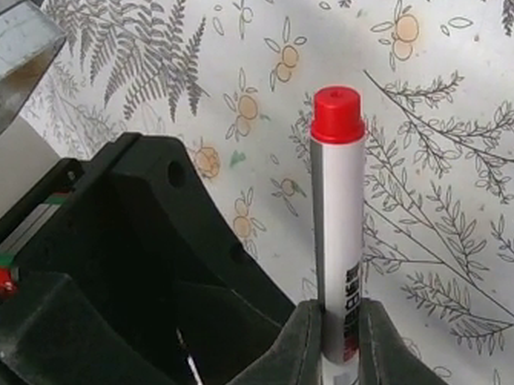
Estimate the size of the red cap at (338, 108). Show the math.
True size ≈ 1.0 cm
Edges: (338, 86), (338, 143)
Size in pixels = 143 - 86 = 57 px
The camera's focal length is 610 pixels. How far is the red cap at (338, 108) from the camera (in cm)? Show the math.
Distance = focal length · true size / size in pixels = 610 · 1.0 / 57 = 10.7 cm
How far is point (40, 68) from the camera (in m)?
0.120
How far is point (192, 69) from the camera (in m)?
0.304
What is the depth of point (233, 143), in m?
0.298
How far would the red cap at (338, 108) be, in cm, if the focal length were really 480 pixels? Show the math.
Distance = focal length · true size / size in pixels = 480 · 1.0 / 57 = 8.4 cm
